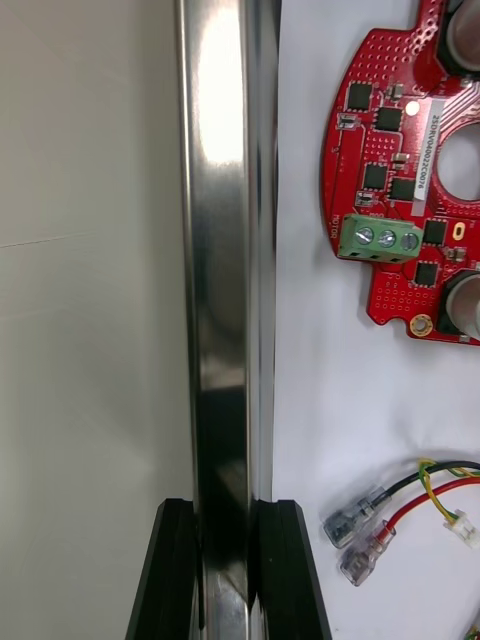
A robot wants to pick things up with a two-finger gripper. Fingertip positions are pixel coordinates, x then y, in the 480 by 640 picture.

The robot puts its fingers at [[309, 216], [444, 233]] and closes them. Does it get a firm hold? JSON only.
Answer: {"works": true}

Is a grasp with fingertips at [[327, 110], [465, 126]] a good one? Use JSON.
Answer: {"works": false, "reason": "misses"}

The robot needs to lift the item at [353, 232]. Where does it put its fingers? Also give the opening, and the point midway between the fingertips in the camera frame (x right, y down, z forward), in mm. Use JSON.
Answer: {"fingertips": [[292, 250], [456, 229]], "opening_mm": 45, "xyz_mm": [38, -21, 104]}

